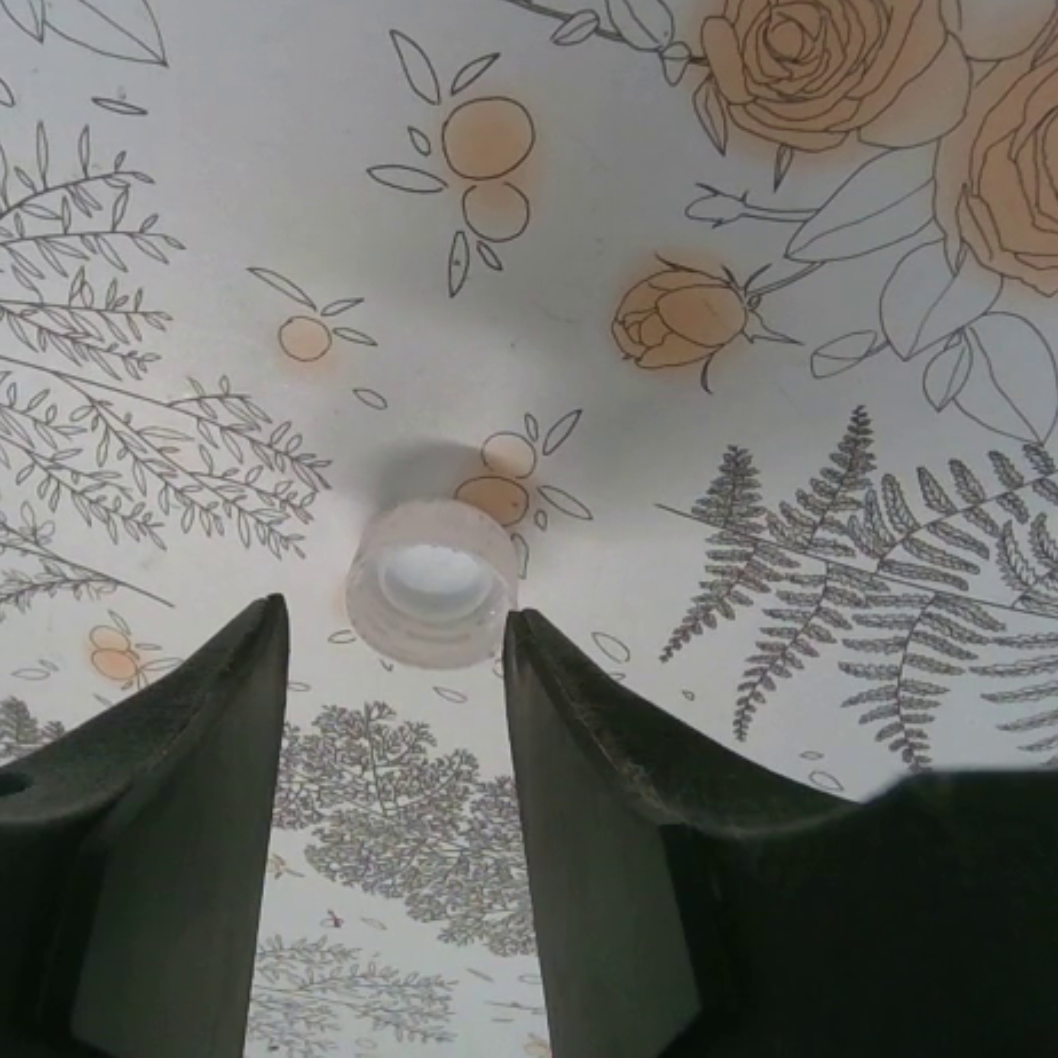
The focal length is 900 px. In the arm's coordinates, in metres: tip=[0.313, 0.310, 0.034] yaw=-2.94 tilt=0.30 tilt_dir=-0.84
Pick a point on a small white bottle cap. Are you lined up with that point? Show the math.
Small white bottle cap: pixel (429, 580)
Spot straight below the gripper: (411, 553)
Offset right in the picture ≈ 0.003 m
Offset up in the picture ≈ -0.008 m
Picture right, in the arm's axes = (cos(yaw), sin(yaw)) = (cos(-2.94), sin(-2.94)) = (-0.980, -0.200)
Picture up, in the arm's axes = (-sin(yaw), cos(yaw)) = (0.200, -0.980)
Move = offset right × picture right + offset up × picture up = 0.003 × (-0.980, -0.200) + (-0.008) × (0.200, -0.980) = (-0.005, 0.007) m
Target = tip + move = (0.313, 0.310) + (-0.005, 0.007) = (0.308, 0.317) m
Distance to move = √((-0.005)² + 0.007²) = 0.009 m
Lined up (within 0.02 m)? 0.009 < 0.02, so yes
